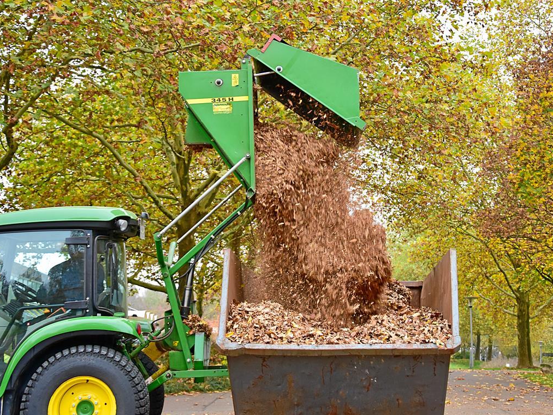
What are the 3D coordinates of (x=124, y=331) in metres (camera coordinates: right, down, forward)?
(-1.21, 0.98, 4.81)

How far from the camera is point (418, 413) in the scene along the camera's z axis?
13.2 feet

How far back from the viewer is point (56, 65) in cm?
873

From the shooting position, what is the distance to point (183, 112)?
942 centimetres

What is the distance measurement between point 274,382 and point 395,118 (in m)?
7.09

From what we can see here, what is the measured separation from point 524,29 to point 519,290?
9.15m

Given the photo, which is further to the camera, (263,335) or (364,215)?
(364,215)

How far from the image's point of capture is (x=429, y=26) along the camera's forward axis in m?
10.4

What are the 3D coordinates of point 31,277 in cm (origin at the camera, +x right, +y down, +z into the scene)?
(-199, 57, 495)

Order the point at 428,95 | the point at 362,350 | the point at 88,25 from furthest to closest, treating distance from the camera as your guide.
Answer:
1. the point at 428,95
2. the point at 88,25
3. the point at 362,350

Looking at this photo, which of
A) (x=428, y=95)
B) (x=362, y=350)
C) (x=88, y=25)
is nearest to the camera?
(x=362, y=350)

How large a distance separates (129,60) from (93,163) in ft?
15.7

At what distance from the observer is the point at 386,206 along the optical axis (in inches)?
502

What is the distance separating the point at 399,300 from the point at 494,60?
35.2 ft

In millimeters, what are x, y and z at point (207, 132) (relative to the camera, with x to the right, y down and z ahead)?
(-603, -658, 5319)

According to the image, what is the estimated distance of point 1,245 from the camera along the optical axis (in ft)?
16.4

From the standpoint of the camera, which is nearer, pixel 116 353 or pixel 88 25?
pixel 116 353

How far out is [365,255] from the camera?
4.97 meters

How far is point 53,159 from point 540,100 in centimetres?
1008

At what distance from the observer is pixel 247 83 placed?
532cm

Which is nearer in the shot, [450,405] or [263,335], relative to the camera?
[263,335]

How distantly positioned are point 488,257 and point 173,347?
16700 millimetres

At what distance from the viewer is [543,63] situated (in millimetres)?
12392
